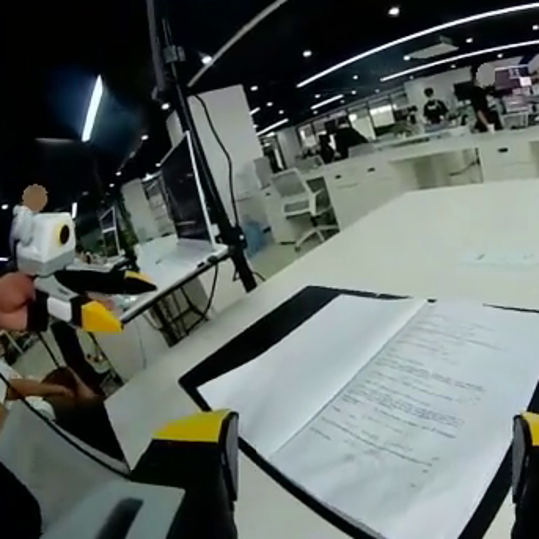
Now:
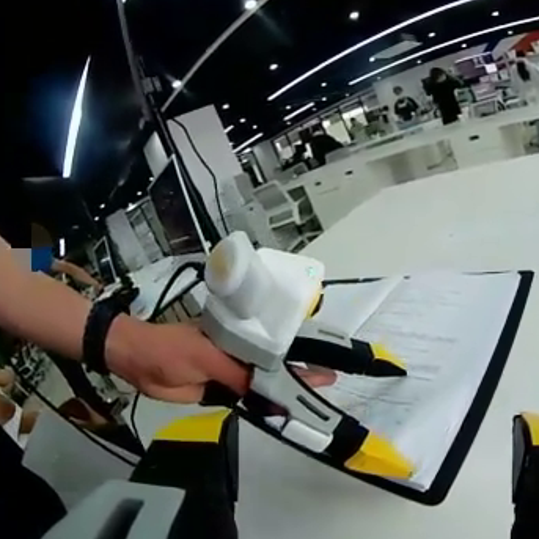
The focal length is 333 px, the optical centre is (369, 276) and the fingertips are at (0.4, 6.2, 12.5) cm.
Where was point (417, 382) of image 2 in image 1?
[437, 437]
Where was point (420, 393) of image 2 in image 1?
[440, 452]
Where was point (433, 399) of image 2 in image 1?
[455, 461]
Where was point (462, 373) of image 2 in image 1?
[489, 433]
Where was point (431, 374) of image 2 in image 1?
[454, 429]
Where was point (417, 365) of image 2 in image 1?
[438, 415]
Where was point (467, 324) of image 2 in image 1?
[498, 371]
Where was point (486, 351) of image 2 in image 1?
[518, 408]
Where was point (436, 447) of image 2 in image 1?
[452, 522]
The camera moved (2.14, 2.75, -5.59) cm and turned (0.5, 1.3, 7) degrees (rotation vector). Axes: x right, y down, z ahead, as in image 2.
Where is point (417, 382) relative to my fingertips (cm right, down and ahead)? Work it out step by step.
Same point in image 1: (437, 437)
Lens distortion: too large to triangulate
Depth ≈ 30.9 cm
Right of the camera ≈ 4.6 cm
Down from the camera ≈ 10.3 cm
From the fingertips = (right, down, depth) − fingertips = (4.6, 10.3, 30.9) − (0.4, 6.2, 12.5) = (4.2, 4.1, 18.4) cm
If I closed now, would that point be between the fingertips? no
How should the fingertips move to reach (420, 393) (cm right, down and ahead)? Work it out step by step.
Same point in image 1: (440, 452)
Lens distortion: too large to triangulate
Depth ≈ 29.4 cm
Right of the camera ≈ 4.7 cm
Down from the camera ≈ 10.9 cm
From the fingertips = (right, down, depth) − fingertips = (4.7, 10.9, 29.4) − (0.4, 6.2, 12.5) = (4.3, 4.7, 16.9) cm
If I closed now, would that point be between the fingertips? no
